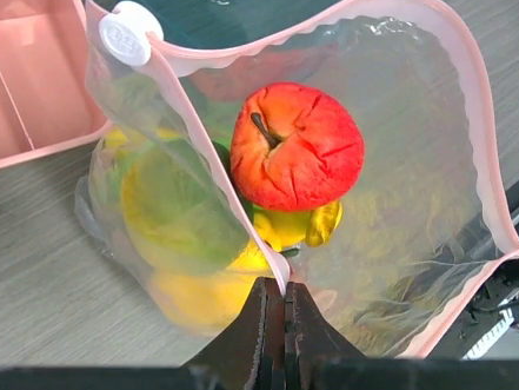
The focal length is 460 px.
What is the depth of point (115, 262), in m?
0.404
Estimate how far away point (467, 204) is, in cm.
21.1
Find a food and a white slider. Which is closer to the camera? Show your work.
Food: at (298, 146), depth ≈ 20.9 cm
White slider: at (125, 39), depth ≈ 13.6 cm
Compare the depths: 13.6 < 20.9
Closer: white slider
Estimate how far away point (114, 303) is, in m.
0.403
